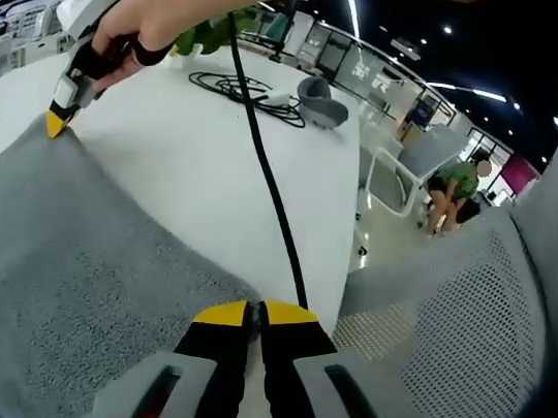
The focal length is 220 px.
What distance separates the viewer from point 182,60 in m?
0.460

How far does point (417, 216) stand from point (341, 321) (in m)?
2.839

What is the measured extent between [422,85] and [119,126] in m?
6.442

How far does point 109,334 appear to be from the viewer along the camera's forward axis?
0.084 m

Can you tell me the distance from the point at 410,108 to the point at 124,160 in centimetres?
630.2

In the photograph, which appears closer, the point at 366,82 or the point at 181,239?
the point at 181,239

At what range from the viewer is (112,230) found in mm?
130

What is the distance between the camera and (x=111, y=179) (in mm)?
167

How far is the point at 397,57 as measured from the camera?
13.319 feet

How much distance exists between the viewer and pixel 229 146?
0.285 m

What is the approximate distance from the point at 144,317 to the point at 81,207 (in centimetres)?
10.7

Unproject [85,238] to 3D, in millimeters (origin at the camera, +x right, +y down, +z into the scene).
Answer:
(-141, 24, 113)

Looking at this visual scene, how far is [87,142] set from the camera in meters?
0.178

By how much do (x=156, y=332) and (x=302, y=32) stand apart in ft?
21.480

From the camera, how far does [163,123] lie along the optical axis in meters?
0.263

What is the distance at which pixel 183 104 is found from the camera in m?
0.325

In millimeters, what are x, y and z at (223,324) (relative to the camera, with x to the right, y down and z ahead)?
(-24, 51, 85)

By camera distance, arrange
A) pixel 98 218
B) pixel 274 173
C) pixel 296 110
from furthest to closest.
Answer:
pixel 296 110 → pixel 274 173 → pixel 98 218

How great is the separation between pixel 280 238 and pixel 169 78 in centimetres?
45.6

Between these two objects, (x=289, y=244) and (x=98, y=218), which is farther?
(x=289, y=244)

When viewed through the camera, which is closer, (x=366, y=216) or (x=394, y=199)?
(x=394, y=199)

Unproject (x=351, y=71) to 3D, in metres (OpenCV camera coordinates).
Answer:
(1.986, -3.578, 4.731)

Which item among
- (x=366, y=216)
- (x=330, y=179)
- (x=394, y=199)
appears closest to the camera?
(x=330, y=179)
